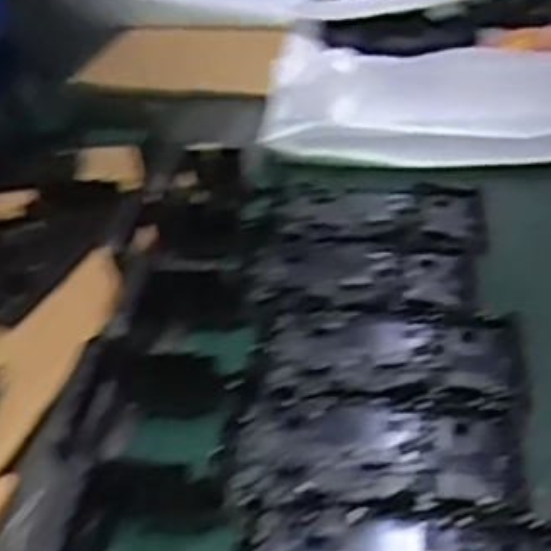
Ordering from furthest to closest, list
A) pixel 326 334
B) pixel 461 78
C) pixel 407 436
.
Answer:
1. pixel 461 78
2. pixel 326 334
3. pixel 407 436

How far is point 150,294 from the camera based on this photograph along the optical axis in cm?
54.7

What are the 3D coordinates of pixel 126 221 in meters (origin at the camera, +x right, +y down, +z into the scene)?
(-0.094, -0.034, 0.611)

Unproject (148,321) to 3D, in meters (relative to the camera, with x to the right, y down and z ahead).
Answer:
(-0.074, 0.027, 0.552)

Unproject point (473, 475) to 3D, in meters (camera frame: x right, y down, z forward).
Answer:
(0.091, 0.092, 0.424)

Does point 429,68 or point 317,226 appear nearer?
point 317,226

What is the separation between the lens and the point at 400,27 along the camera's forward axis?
93.5 centimetres

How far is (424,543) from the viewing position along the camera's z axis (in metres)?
0.397

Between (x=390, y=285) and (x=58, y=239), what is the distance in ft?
0.734

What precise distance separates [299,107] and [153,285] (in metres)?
0.248

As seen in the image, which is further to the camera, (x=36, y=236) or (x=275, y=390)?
(x=36, y=236)

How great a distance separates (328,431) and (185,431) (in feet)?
0.245

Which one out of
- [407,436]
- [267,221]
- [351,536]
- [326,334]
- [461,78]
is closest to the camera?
[351,536]

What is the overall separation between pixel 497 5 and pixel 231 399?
62.2 cm

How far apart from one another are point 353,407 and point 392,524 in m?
0.082

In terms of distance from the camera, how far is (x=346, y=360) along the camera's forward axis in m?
0.510

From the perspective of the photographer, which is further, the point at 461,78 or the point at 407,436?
the point at 461,78

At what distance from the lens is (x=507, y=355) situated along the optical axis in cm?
50.9

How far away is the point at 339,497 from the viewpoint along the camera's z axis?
0.418 meters

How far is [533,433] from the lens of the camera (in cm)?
45.3

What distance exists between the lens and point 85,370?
446 mm

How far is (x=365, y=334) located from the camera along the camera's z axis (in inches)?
20.87

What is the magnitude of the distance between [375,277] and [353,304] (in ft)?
0.132
